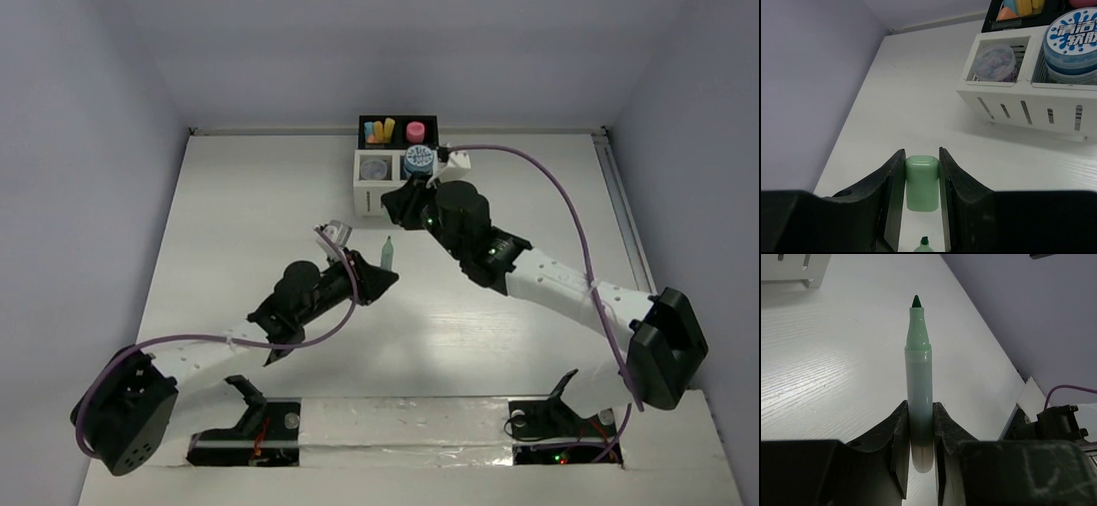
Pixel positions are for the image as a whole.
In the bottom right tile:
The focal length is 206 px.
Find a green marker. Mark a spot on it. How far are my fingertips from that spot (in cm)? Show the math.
Where the fingertips would meet: pixel (922, 405), depth ≈ 14.9 cm
Green marker: pixel (918, 359), depth ≈ 10.2 cm
Ahead = object depth − fingertip depth = 10.2 − 14.9 = -4.7 cm
Right of the fingertips ≈ 0.0 cm
Down from the fingertips ≈ -2.8 cm
Straight-line distance = √(ahead² + right² + down²) = √((-4.7)² + 0.0² + (-2.8)²) = 5.5 cm
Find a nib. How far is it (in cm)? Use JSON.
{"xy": [917, 303], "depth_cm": 10.2}
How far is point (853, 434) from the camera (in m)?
0.263
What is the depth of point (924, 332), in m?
0.103
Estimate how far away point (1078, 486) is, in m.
0.032
